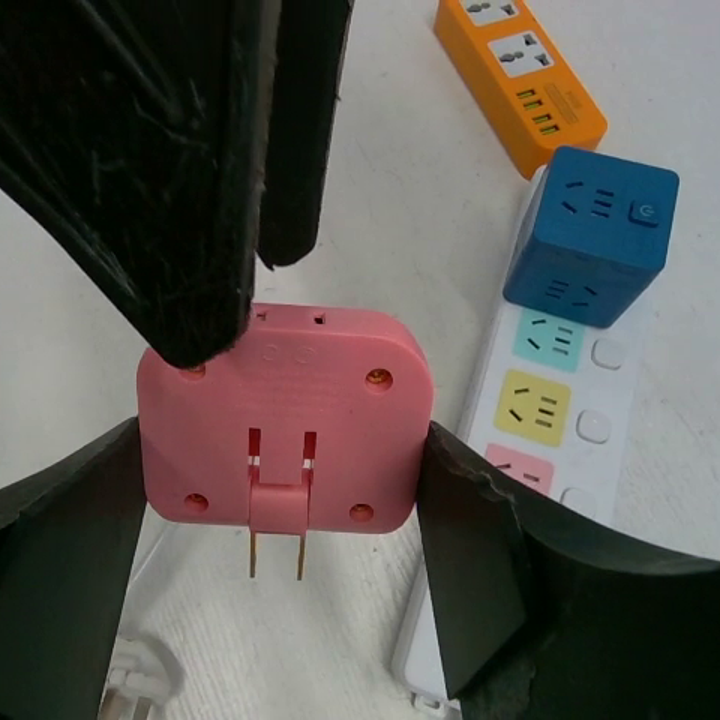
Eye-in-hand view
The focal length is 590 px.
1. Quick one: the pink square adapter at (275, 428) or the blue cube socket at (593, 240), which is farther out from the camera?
blue cube socket
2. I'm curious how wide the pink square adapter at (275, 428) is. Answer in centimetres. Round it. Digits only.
6
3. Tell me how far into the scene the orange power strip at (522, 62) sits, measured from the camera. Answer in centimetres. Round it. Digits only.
38
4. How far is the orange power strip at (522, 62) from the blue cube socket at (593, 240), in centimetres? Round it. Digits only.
19
